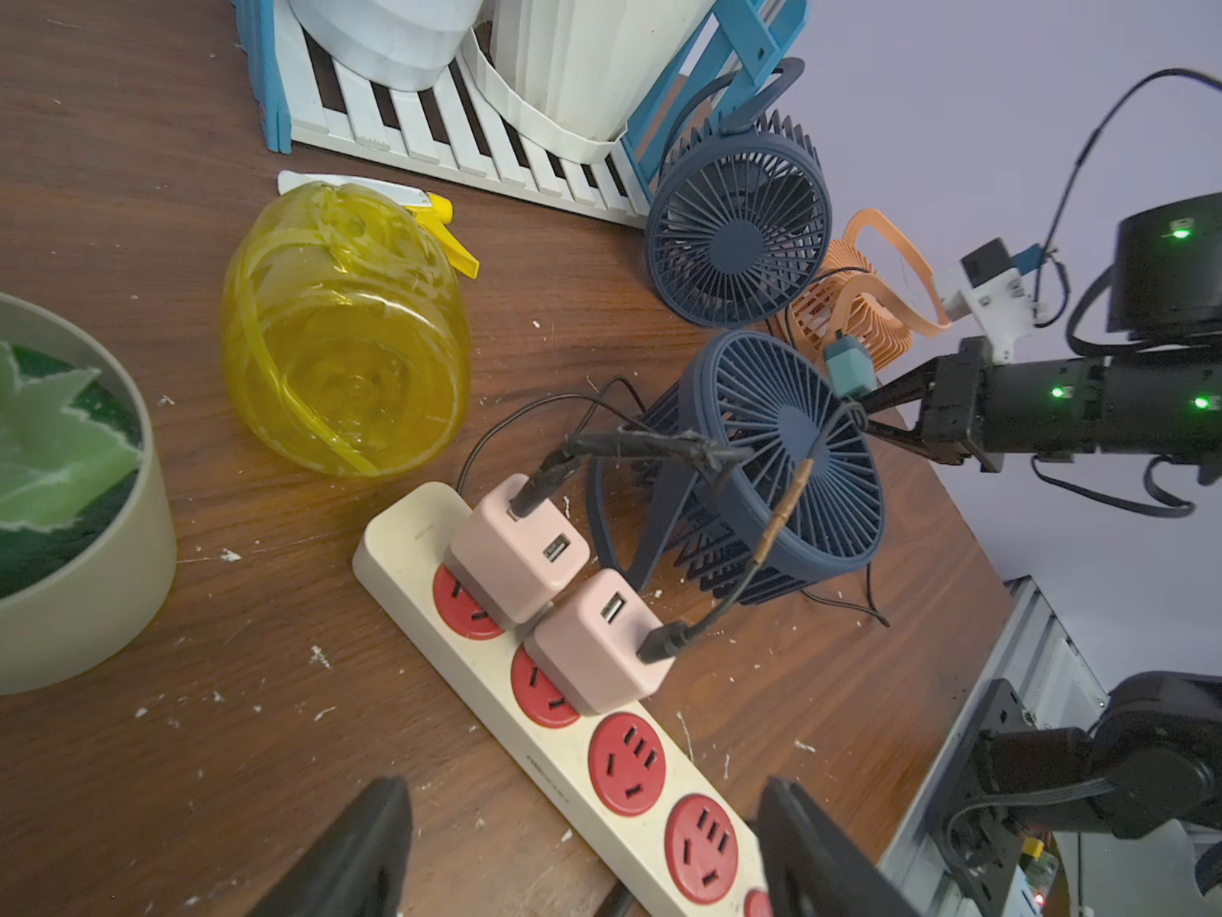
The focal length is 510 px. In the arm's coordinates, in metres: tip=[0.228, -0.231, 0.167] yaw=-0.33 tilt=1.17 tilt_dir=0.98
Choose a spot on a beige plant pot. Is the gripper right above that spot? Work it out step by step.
Beige plant pot: pixel (28, 604)
Spot straight below the gripper: (390, 844)
Offset right in the image ≈ -0.108 m
Offset up in the image ≈ 0.037 m
Image right, in the arm's axes = (cos(yaw), sin(yaw)) = (cos(-0.33), sin(-0.33)) = (0.946, -0.324)
Image up, in the arm's axes = (-sin(yaw), cos(yaw)) = (0.324, 0.946)
Move = offset right × image right + offset up × image up = -0.108 × (0.946, -0.324) + 0.037 × (0.324, 0.946) = (-0.090, 0.070) m
New position = tip + move = (0.228, -0.231) + (-0.090, 0.070) = (0.138, -0.161) m
Length of the move = √((-0.090)² + 0.070²) = 0.114 m
Lined up (within 0.02 m)? 0.114 ≥ 0.02, so no
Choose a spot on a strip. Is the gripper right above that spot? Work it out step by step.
Strip: pixel (401, 533)
Spot straight below the gripper: (390, 844)
Offset right in the image ≈ -0.026 m (measured in the arm's xy plane; from this camera angle, the point appears right of the landing spot)
Offset up in the image ≈ 0.098 m
Image right, in the arm's axes = (cos(yaw), sin(yaw)) = (cos(-0.33), sin(-0.33)) = (0.946, -0.324)
Image up, in the arm's axes = (-sin(yaw), cos(yaw)) = (0.324, 0.946)
Move = offset right × image right + offset up × image up = -0.026 × (0.946, -0.324) + 0.098 × (0.324, 0.946) = (0.007, 0.101) m
New position = tip + move = (0.228, -0.231) + (0.007, 0.101) = (0.235, -0.130) m
Length of the move = √(0.007² + 0.101²) = 0.101 m
Lined up (within 0.02 m)? 0.101 ≥ 0.02, so no
